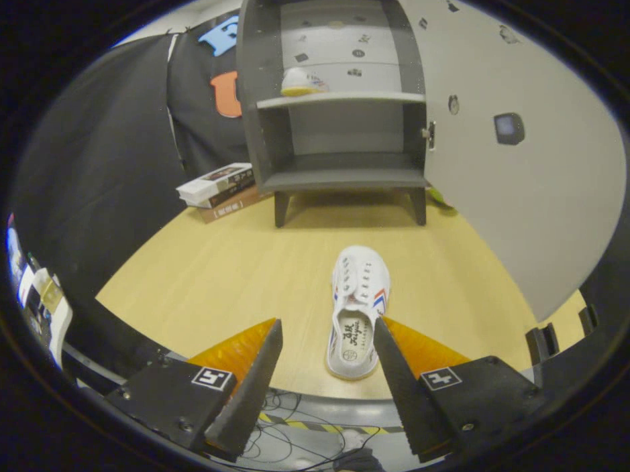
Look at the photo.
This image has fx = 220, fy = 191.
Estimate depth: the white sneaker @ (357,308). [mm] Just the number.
228
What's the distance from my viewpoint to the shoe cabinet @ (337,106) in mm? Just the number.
526
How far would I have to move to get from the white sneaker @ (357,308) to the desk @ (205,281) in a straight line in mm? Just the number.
291
